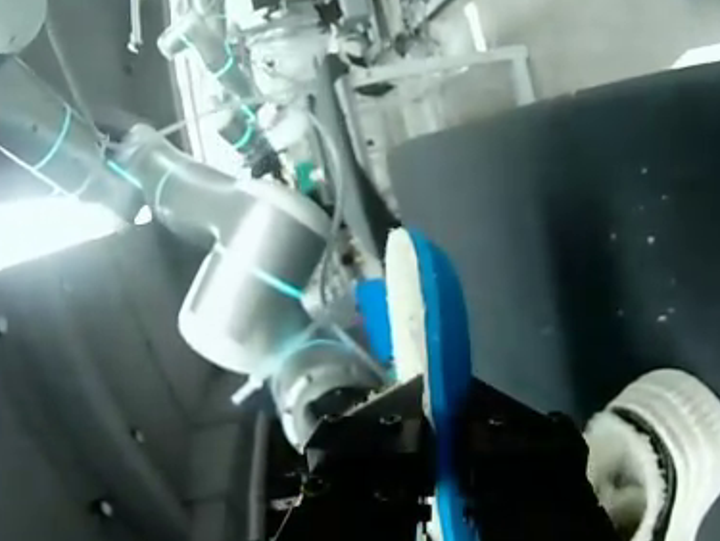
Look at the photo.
> Let me know the depth of pixel column 120, row 47. Round it.
3.67 m
> Give the depth of pixel column 649, row 52 relative to the camera. Round it.
0.71 m
> depth check: pixel column 634, row 8 beyond pixel column 588, row 75? (Y/N)
N
> How far into the scene is pixel column 521, row 267, counting from the camera? Round it.
0.31 m
> Is the camera more than 2 m away from pixel column 154, row 39? (Y/N)
Y
> How far back from the lens is pixel column 227, row 482? Round it.
3.63 m
